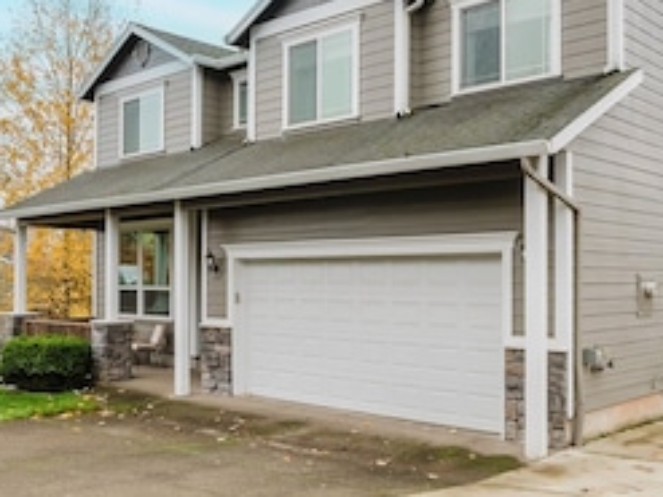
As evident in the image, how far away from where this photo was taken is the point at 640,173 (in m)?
9.35

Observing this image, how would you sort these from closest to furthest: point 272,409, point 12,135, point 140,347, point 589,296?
point 589,296 → point 272,409 → point 140,347 → point 12,135

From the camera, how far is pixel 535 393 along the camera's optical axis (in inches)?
303

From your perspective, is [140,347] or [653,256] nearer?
[653,256]

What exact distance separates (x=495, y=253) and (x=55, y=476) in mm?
5037

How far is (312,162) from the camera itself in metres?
9.87

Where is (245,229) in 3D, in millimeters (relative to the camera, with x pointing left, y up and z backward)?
(1271, 282, -11869)

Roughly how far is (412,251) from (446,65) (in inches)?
105

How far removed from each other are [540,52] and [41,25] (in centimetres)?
1527

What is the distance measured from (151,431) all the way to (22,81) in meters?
13.8

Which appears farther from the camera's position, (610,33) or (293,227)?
(293,227)

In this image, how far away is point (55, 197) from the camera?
47.8 feet

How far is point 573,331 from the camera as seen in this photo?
787 cm

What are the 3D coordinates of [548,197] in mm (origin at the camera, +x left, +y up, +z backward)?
(-2215, 516, -7795)

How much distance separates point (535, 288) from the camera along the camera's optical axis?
7.68 m

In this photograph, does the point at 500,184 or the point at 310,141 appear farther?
the point at 310,141

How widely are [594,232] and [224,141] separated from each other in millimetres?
7979

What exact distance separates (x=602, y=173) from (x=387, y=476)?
421cm

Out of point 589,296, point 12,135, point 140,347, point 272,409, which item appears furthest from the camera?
point 12,135

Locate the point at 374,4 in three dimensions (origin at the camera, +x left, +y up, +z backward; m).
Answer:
(-0.62, 3.40, -10.90)

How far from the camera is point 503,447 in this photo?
8.11 meters

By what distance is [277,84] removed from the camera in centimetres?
1243

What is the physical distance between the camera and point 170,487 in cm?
661
